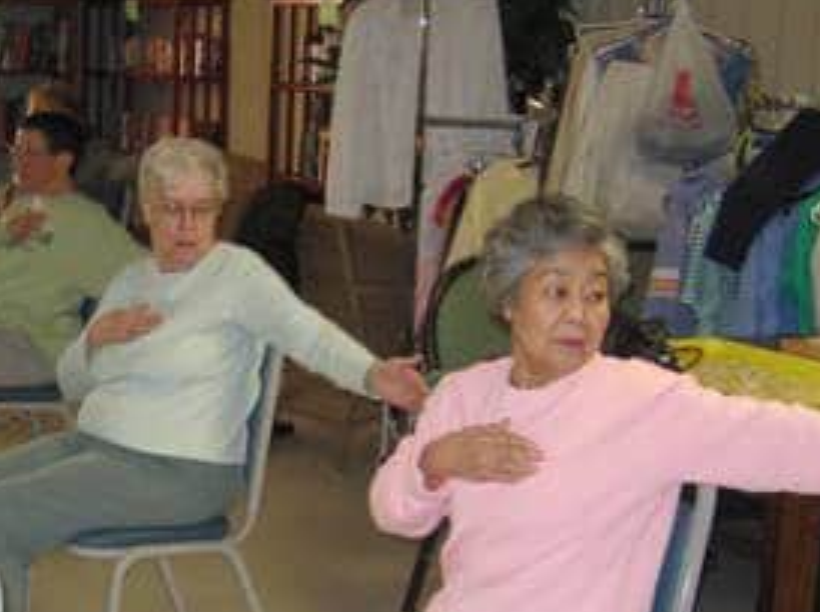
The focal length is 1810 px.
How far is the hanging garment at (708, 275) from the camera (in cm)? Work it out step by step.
Edge pixels: (716, 188), (708, 335)
Real span: about 37.2 cm
Span in pixels = sqrt((716 - 708)^2 + (335 - 188)^2) = 147 px
Distance from the camera = focal length * real span / span in pixels = 1810 * 37.2 / 147 = 458.0 cm
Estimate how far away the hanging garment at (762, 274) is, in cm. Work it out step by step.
Edge pixels: (772, 218), (771, 340)
Real span: about 30.2 cm
Span in pixels = sqrt((772 - 771)^2 + (340 - 218)^2) = 122 px
Distance from the camera = focal length * real span / span in pixels = 1810 * 30.2 / 122 = 448.0 cm
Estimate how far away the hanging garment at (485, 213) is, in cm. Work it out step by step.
Edge pixels: (537, 166), (445, 267)
Real span: about 39.4 cm
Span in pixels = sqrt((537 - 445)^2 + (267 - 166)^2) = 137 px
Distance from the camera = focal length * real span / span in pixels = 1810 * 39.4 / 137 = 520.5 cm
